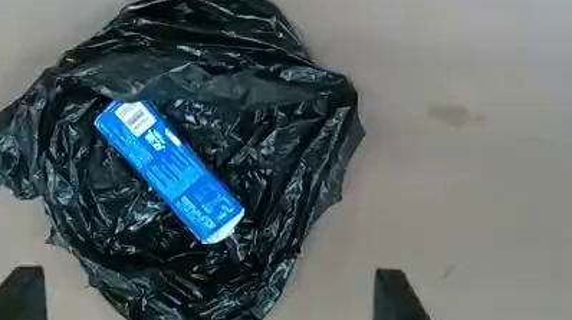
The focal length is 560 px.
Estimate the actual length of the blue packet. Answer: 188 mm.
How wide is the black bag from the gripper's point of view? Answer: 329 mm.
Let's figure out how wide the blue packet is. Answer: 53 mm.
